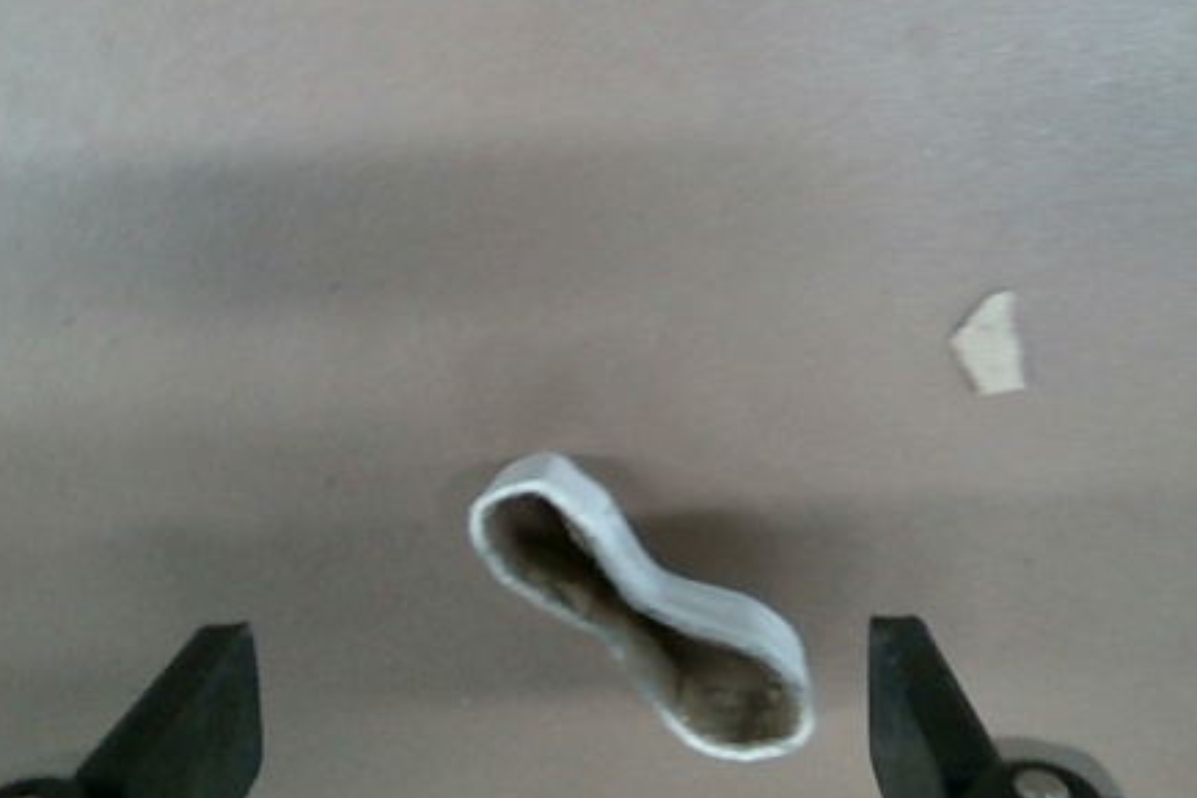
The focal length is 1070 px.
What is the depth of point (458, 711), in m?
0.21
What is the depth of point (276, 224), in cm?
20.3
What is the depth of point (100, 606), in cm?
21.7
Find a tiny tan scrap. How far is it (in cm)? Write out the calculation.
Location: (994, 345)
Opposite edges: (979, 304), (994, 393)
Apparent size = sqrt((994 - 979)**2 + (393 - 304)**2) = 90 px
True size ~ 1.7 cm
Depth = focal length * true size / apparent size = 1070 * 1.7 / 90 = 20.2 cm
